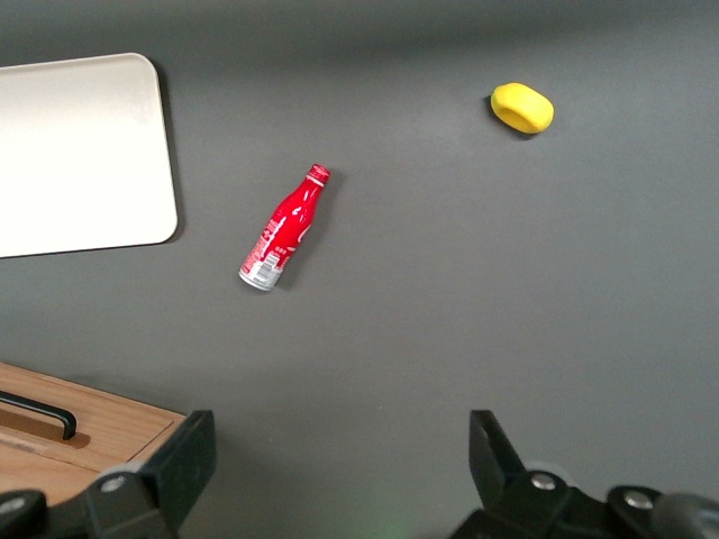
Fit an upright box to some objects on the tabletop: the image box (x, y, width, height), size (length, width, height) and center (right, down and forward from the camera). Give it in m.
- yellow foam object: [491, 82, 63, 52]; [0.082, 0.045, 0.047]; [0.214, -0.214, 0.573] m

